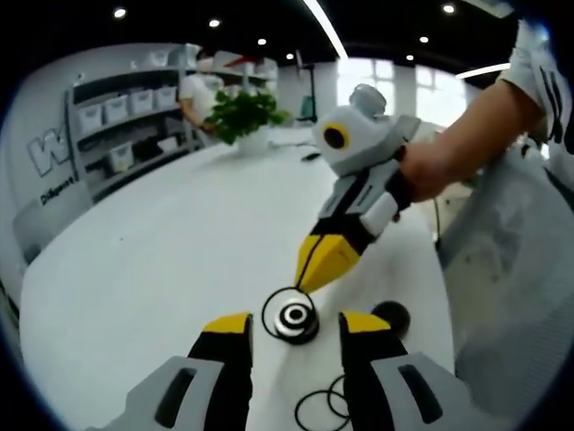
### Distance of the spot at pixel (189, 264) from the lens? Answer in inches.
10.1 inches

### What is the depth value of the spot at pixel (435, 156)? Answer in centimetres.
15.9 centimetres

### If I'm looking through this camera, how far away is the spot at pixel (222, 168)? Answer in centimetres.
69.0 centimetres

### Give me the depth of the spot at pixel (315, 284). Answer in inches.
5.4 inches

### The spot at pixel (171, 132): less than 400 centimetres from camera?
yes

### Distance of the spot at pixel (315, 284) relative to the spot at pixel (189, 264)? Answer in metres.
0.205 metres

